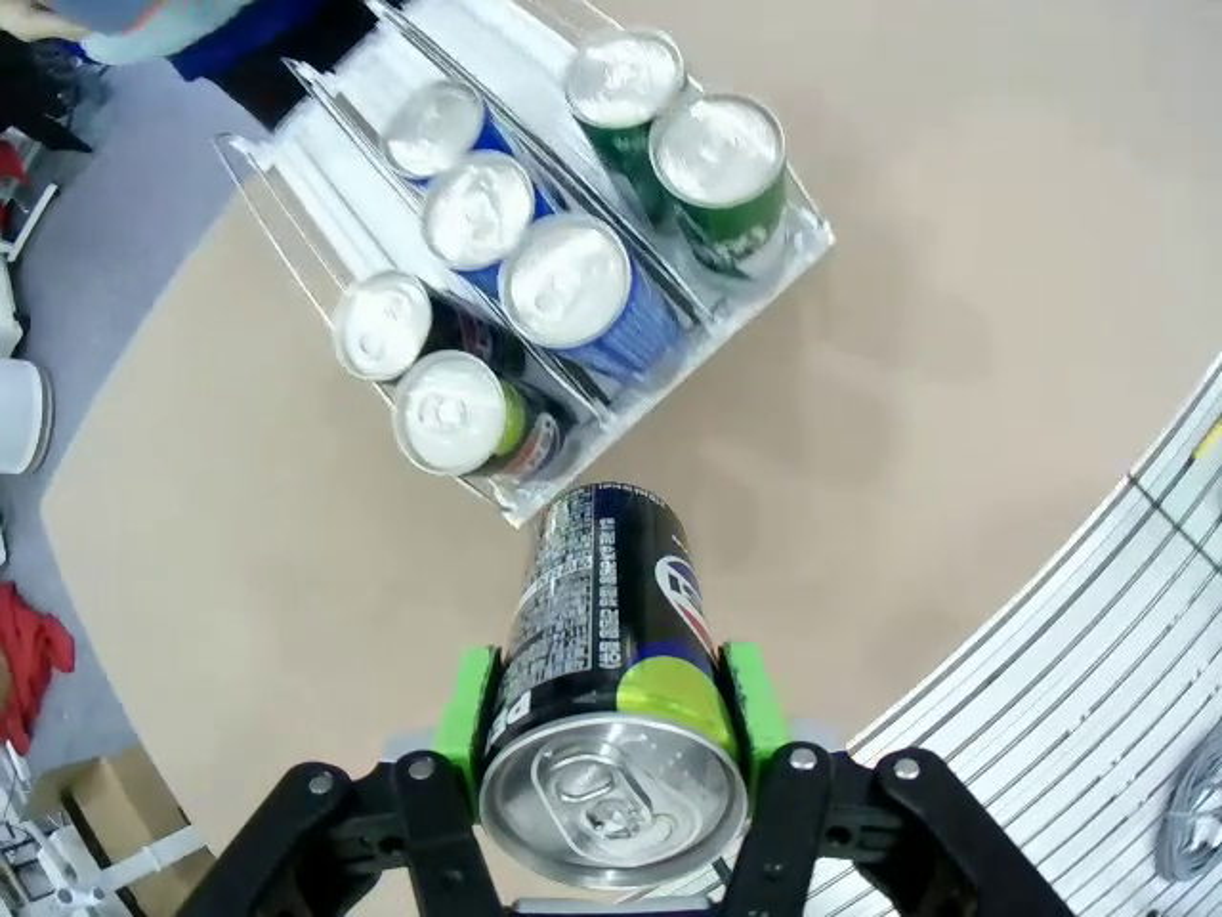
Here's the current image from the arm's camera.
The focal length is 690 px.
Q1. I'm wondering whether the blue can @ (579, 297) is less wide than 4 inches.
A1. Yes

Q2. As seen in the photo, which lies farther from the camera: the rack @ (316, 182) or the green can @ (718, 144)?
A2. The rack

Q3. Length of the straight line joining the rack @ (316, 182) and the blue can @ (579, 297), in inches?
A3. ~12.9 inches

